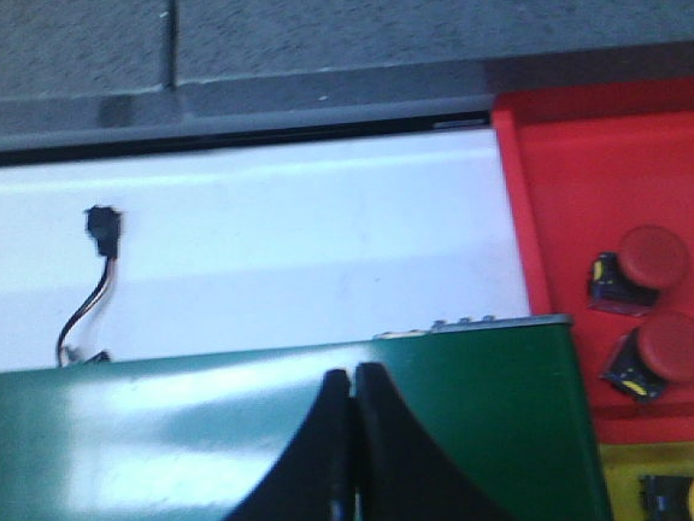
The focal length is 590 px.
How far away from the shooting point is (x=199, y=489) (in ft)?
1.030

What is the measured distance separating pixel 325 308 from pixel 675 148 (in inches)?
11.02

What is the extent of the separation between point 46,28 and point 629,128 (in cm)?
41.5

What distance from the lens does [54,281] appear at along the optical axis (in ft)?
1.428

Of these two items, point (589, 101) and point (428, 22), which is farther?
point (589, 101)

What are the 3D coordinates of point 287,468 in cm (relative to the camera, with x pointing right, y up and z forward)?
(-0.8, -2.7, 7.9)

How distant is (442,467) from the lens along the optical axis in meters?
0.077

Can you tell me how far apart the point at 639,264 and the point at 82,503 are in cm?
32.7

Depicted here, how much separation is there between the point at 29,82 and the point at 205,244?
0.152 m

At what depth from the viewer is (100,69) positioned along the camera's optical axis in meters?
0.381

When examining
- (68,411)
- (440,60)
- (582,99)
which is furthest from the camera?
(582,99)

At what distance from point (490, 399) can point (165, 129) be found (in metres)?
0.301

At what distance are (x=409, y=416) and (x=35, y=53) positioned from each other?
1.307 feet

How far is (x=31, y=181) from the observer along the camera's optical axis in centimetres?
46.7

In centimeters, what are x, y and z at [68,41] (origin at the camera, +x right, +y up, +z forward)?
(-18.2, 14.3, 39.0)

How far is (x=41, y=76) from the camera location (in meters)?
0.382

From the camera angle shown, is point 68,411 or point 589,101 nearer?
point 68,411

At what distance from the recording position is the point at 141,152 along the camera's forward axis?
1.545 feet

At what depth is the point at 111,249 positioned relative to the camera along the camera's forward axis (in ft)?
1.421

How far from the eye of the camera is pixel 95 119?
400 mm

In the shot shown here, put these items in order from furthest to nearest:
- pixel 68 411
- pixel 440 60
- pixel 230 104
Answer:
pixel 230 104 > pixel 440 60 > pixel 68 411

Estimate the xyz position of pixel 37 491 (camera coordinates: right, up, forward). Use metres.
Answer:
(-0.164, -0.122, 0.320)
